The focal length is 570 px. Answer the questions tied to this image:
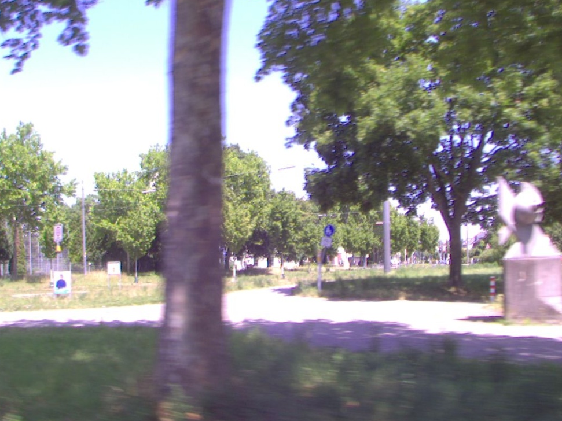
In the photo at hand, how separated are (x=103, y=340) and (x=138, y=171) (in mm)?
55500

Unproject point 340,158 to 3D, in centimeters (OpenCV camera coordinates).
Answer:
(233, -196, 2282)

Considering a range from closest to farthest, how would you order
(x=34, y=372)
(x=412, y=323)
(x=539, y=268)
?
(x=34, y=372) < (x=539, y=268) < (x=412, y=323)

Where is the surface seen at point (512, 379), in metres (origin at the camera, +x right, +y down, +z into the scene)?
(2.56, 1.79, 6.18)

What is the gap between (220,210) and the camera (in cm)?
494

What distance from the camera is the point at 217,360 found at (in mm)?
4697

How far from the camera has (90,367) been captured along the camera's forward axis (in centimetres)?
781

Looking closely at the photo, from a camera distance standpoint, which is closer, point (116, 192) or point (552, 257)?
point (552, 257)

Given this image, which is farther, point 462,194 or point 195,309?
point 462,194

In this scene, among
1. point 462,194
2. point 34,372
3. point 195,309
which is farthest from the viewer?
point 462,194

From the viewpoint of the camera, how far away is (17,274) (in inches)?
2031

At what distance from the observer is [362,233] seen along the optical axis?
7981 cm

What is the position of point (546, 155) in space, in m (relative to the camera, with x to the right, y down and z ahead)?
(8.32, -1.64, 18.26)

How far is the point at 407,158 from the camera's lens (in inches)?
791

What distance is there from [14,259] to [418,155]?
174 feet

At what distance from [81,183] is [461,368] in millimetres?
49007

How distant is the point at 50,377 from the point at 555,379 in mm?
6048

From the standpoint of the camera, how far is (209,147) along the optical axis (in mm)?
4851

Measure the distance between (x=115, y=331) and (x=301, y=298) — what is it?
36.0 feet

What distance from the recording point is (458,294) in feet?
74.4

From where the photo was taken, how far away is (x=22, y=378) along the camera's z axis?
6.80 m

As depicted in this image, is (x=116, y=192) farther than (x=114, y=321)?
Yes

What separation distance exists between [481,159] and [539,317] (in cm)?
1140
